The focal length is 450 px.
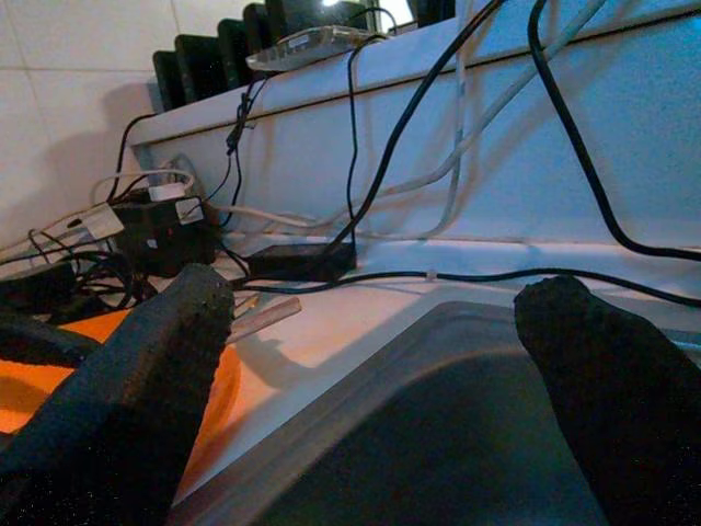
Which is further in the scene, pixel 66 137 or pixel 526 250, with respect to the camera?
pixel 66 137

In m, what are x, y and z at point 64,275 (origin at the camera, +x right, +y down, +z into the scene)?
(-0.329, 0.020, 0.499)

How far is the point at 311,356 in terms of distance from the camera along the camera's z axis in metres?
0.34

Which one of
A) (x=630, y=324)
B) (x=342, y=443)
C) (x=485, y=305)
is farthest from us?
(x=485, y=305)

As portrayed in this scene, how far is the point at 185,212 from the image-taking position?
2.075 feet

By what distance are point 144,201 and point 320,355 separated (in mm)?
442

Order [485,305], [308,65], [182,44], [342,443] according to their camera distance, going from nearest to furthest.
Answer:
[342,443] → [485,305] → [308,65] → [182,44]

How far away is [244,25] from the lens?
59.8 cm

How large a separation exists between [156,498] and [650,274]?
1.202ft

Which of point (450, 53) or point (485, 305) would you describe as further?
point (485, 305)

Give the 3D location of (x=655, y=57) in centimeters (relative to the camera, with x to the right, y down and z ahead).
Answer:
(20.4, -13.4, 28.9)

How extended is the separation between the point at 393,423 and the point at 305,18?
1.654 feet

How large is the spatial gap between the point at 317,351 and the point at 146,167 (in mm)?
600

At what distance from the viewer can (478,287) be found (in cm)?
40.9

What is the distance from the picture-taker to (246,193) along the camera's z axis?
620 mm

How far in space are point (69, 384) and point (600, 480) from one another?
86 millimetres

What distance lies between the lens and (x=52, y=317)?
470 mm

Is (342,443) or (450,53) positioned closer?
(342,443)

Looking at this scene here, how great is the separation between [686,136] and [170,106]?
2.374ft

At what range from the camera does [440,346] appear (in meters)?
0.33

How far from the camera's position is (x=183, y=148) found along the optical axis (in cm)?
70.9

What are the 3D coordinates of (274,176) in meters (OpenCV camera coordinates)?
(-0.099, -0.106, 0.572)

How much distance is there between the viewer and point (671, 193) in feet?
1.01
